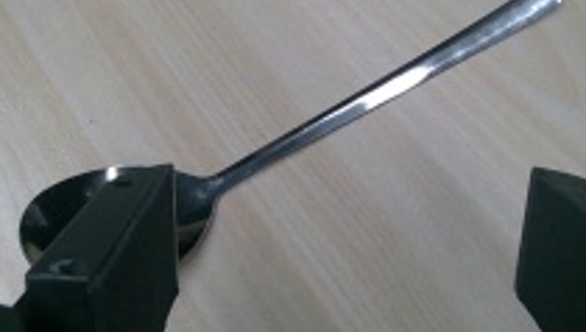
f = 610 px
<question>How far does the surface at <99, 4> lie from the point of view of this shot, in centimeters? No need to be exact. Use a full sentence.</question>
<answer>The distance from the camera to the surface at <99, 4> is 20 cm.</answer>
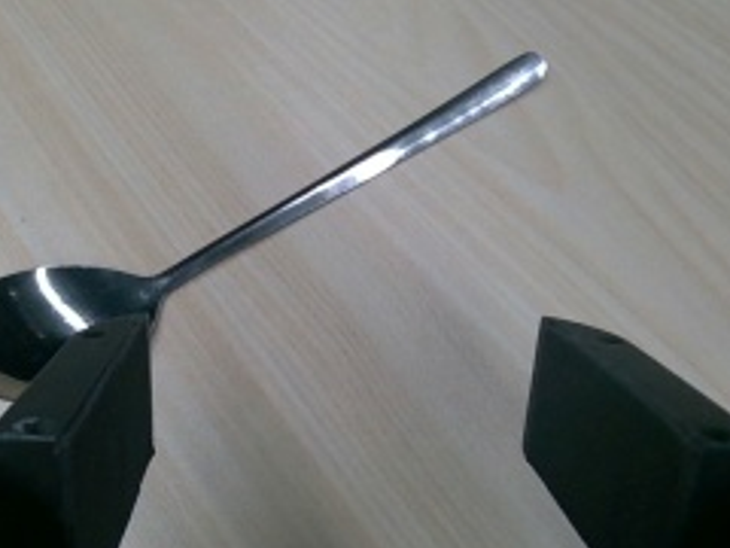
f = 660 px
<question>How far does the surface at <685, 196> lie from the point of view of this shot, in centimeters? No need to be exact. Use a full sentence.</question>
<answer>The distance from the camera to the surface at <685, 196> is 20 cm.</answer>
